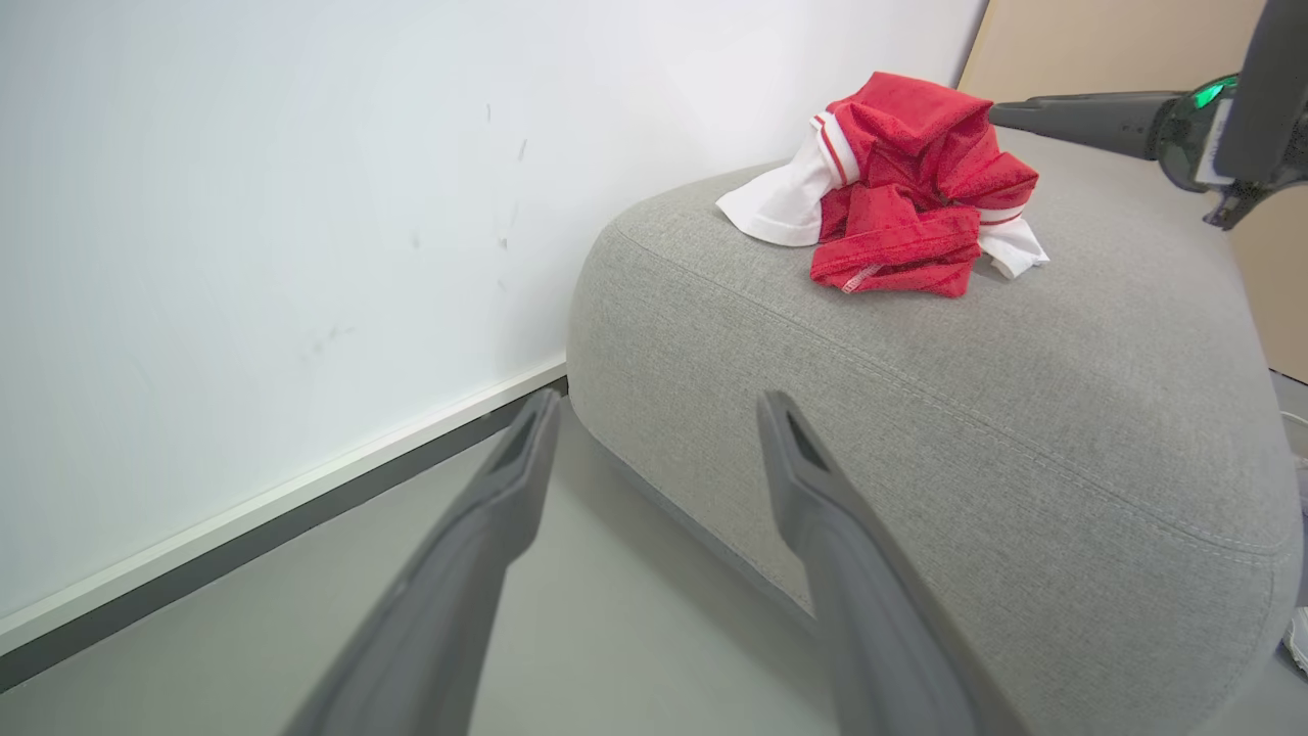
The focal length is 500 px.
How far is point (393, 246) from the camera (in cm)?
44.4
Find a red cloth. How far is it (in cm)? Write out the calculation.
Location: (937, 172)
Edge pixels: (917, 289), (938, 86)
Apparent span = sqrt((938 - 917)^2 + (289 - 86)^2) = 204 px
Physical span ≈ 13.8 cm
Distance from the camera = focal length * physical span / apparent span = 500 * 13.8 / 204 = 33.8 cm
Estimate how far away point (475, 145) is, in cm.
45.6
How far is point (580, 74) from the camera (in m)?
0.497
